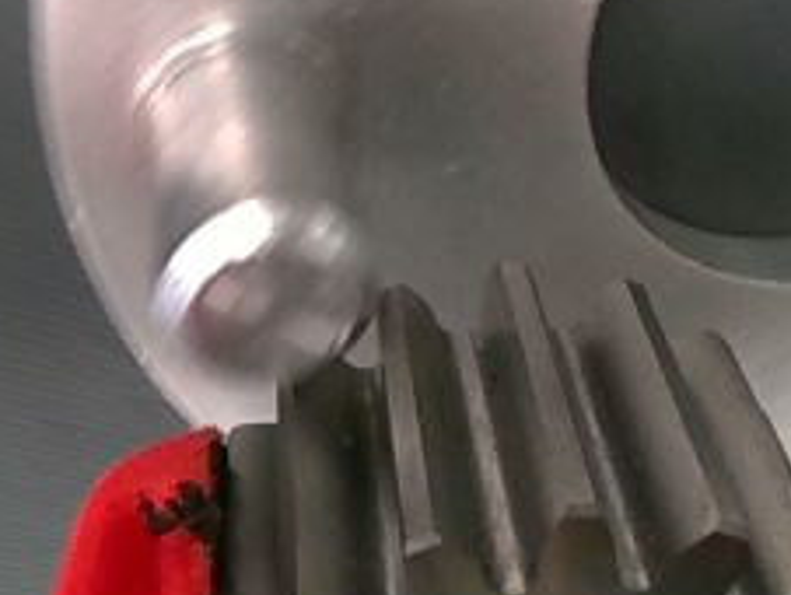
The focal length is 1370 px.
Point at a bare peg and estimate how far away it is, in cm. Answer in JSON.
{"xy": [246, 285], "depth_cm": 10.1}
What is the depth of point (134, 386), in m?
0.134
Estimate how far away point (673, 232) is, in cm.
13.2
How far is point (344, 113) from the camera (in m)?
0.113
